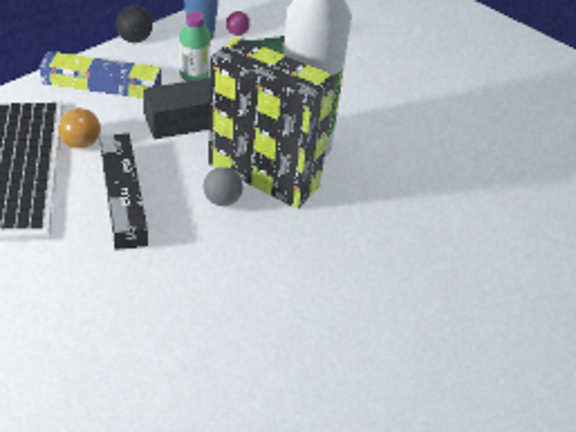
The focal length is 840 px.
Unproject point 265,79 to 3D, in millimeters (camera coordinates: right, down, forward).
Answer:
(-29, -179, 1098)

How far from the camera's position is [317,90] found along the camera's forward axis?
1.086 metres

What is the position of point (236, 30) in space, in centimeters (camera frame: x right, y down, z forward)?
(-9.1, -33.4, 149.6)

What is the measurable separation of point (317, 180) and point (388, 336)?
10.43 inches

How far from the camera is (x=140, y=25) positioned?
1.438 meters

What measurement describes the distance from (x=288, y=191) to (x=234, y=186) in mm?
80

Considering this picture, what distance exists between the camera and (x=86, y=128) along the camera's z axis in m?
1.228

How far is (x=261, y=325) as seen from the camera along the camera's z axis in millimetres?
1063

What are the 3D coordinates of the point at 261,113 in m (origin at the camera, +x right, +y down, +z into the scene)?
(-0.036, -0.140, 1.140)

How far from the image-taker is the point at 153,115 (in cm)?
126.2

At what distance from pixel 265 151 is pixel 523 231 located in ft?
1.214

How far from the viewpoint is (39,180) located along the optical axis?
1186 millimetres

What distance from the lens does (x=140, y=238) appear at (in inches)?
44.18

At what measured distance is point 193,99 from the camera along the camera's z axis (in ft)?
4.228

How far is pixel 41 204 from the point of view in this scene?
1.152 metres
